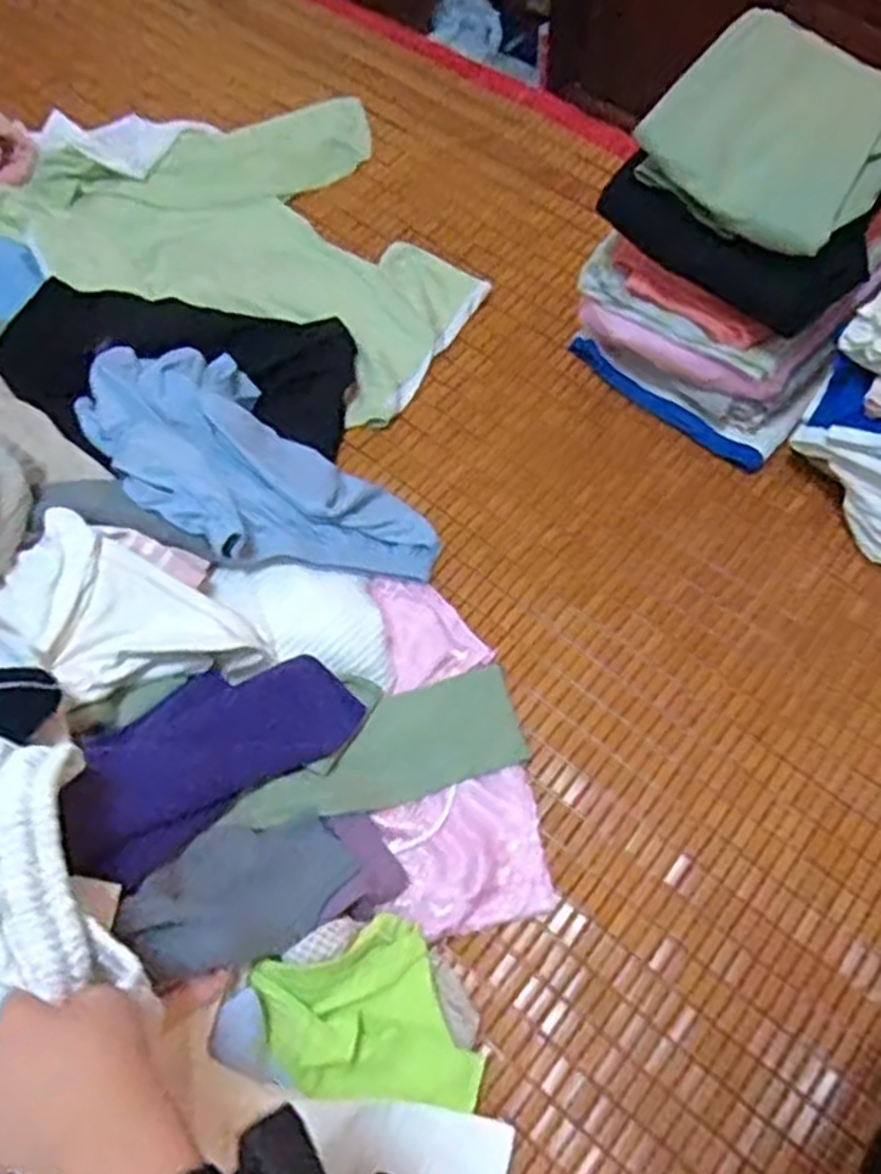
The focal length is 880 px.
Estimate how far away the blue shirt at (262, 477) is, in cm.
86.5
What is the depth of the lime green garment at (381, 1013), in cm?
68.3
